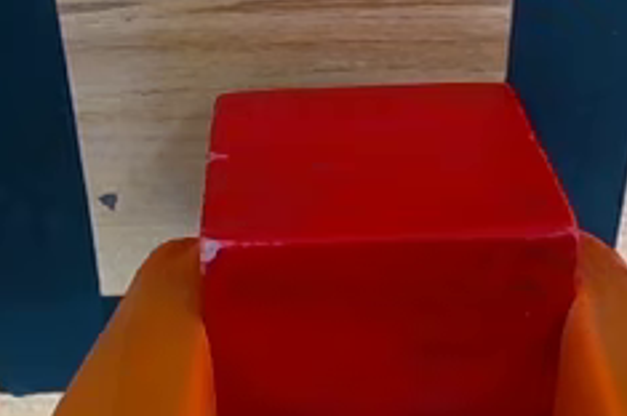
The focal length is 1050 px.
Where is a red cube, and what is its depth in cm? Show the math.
Position in the image: (385, 225)
Edge pixels: (203, 304), (571, 290)
Apparent size = √((571 − 203)² + (304 − 290)²) = 368 px
True size ≈ 3.9 cm
Distance = focal length × true size / apparent size = 1050 × 3.9 / 368 = 11.1 cm
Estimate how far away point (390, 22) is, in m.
0.144
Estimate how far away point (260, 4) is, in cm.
14.2
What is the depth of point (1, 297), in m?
0.168
